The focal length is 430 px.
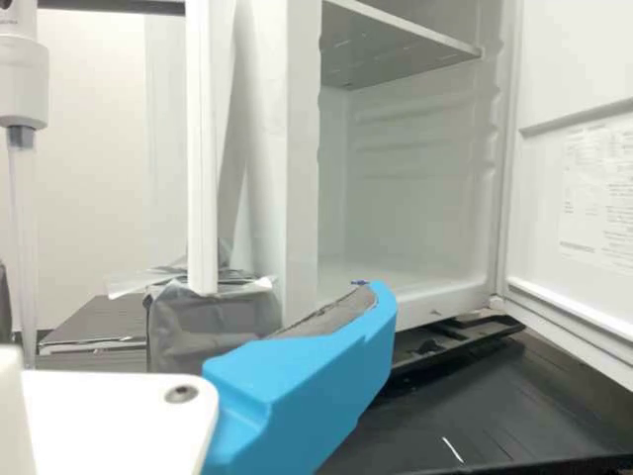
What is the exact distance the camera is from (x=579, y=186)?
1.301 ft

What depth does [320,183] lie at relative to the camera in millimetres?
702

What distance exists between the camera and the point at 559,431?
0.330 m

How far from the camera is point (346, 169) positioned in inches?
28.16

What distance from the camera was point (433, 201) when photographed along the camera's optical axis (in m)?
0.587

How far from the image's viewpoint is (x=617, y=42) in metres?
0.350

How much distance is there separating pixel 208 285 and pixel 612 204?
0.327 meters

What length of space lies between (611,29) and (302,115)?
264mm

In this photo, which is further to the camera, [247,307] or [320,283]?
[320,283]

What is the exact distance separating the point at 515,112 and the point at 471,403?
32.9 cm

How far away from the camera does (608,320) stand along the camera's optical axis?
1.150 feet

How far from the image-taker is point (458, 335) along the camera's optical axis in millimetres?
486

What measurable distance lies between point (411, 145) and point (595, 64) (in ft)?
0.864

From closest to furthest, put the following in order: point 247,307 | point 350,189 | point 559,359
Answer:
1. point 247,307
2. point 559,359
3. point 350,189

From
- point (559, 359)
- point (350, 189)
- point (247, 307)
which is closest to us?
point (247, 307)

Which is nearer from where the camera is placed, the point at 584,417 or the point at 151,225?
the point at 584,417

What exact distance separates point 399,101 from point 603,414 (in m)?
0.454

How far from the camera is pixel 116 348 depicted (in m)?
0.504

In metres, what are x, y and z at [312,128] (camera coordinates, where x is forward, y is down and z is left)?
(0.350, -0.089, 0.007)

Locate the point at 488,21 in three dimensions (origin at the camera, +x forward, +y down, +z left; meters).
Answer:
(0.519, -0.257, -0.199)

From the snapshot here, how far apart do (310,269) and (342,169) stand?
380 mm

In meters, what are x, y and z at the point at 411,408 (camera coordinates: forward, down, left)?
(0.366, 0.144, -0.077)

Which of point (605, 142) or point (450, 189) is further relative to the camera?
point (450, 189)
